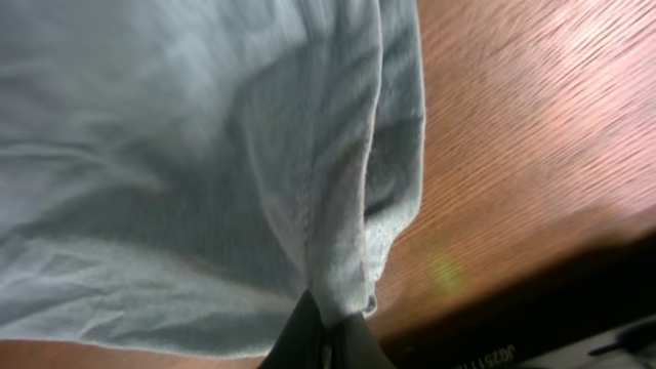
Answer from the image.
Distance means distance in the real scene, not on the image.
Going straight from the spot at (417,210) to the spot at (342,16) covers 3.0 inches.
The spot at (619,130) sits 4.6 inches from the camera.
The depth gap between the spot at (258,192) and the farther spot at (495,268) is 1.2 inches.
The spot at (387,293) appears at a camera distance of 6.7 inches.
